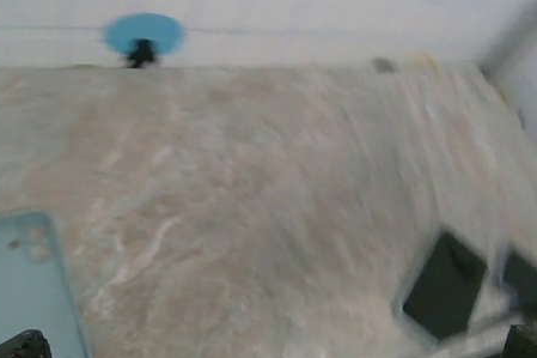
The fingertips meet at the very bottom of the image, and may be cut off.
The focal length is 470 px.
How far is it from the fingertips to the phone @ (439,304)? Reply in plain English.

Around 41.9 centimeters, I'd say.

